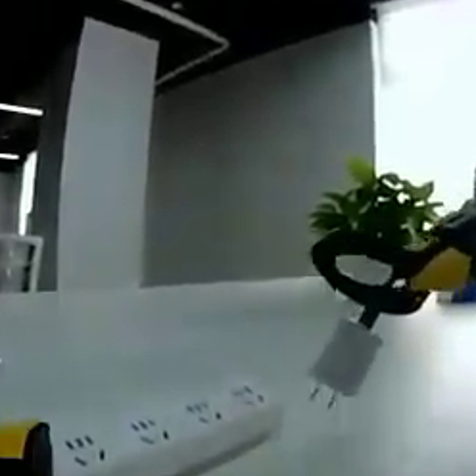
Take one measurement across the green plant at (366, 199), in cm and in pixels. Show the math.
Actual span ≈ 31.3 cm
Opposite edges: (325, 194), (438, 209)
Span in pixels = √((438 - 325)² + (209 - 194)²) = 114 px
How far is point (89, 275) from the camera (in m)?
2.71
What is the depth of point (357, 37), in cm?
261.2
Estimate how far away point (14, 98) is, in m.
3.98
